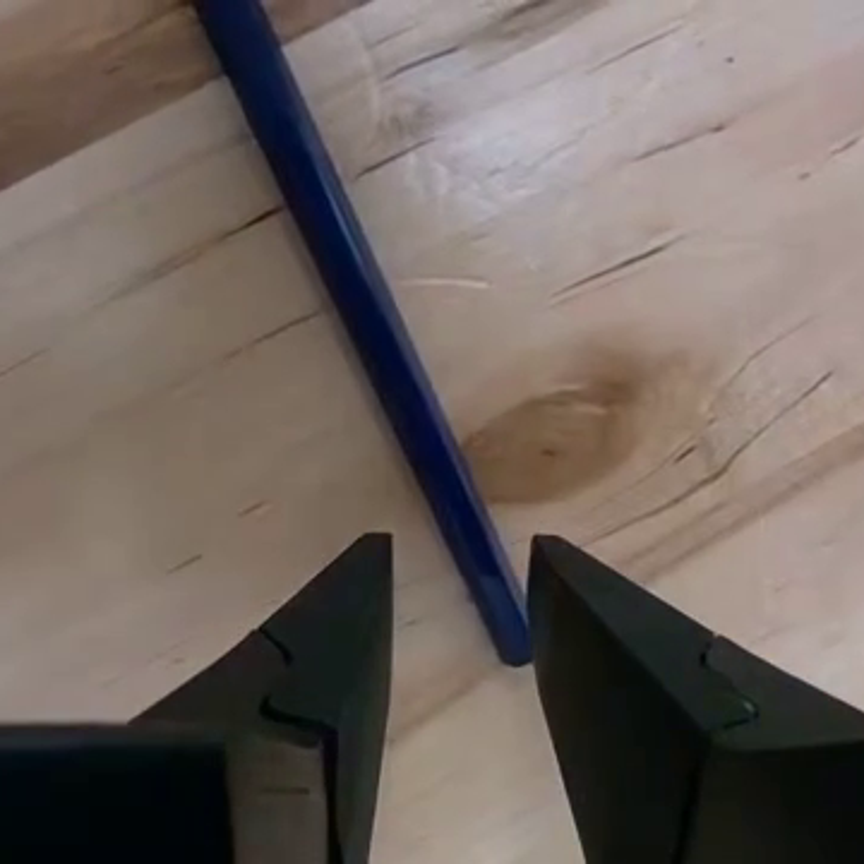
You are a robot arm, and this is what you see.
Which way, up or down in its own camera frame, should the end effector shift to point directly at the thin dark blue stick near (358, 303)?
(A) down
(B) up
(B) up
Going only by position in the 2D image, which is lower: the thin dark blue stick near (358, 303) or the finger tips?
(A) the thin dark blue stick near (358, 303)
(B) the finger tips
(B) the finger tips
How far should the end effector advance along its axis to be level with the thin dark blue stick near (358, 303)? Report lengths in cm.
0.8 centimeters
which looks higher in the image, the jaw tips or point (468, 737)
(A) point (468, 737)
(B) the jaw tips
(B) the jaw tips
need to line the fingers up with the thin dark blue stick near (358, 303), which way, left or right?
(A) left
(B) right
(A) left
